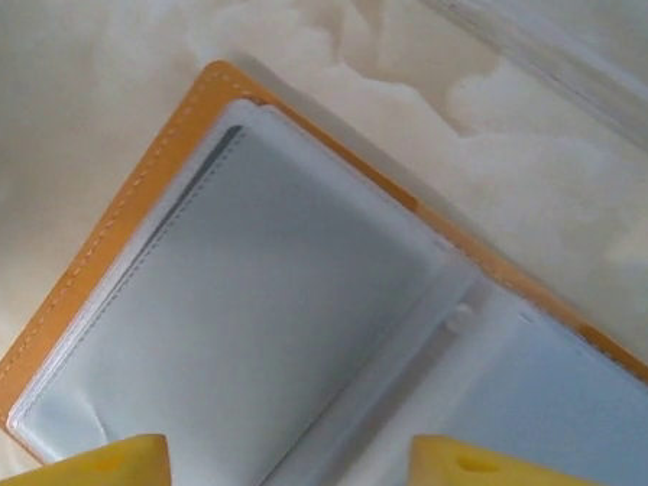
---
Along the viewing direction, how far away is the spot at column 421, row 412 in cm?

Maybe 11.7 centimeters.

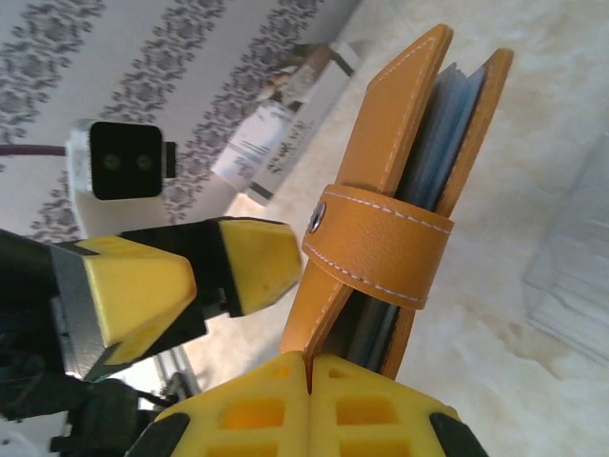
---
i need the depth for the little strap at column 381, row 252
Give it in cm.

Around 8.1 centimeters.

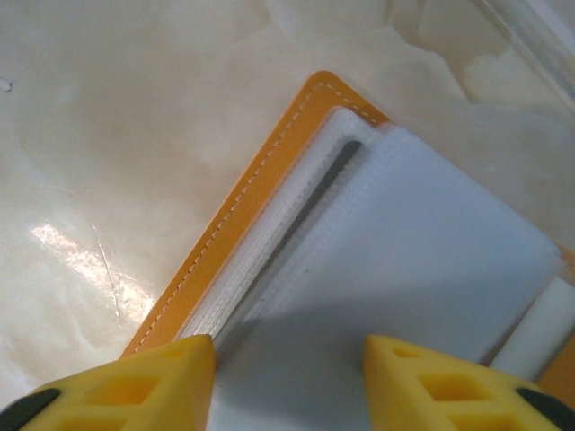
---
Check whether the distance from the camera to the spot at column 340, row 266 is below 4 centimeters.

Nope.

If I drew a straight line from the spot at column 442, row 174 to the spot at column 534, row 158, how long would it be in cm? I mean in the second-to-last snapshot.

It comes to 28.1 centimeters.

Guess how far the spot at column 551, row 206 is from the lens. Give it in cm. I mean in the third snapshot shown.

Approximately 11.0 centimeters.

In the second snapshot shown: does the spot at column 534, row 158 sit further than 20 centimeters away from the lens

Yep.

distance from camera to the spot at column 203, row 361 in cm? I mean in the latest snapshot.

I'd say 7.8 centimeters.

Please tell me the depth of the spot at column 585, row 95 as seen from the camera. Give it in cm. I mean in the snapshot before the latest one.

I'd say 30.4 centimeters.

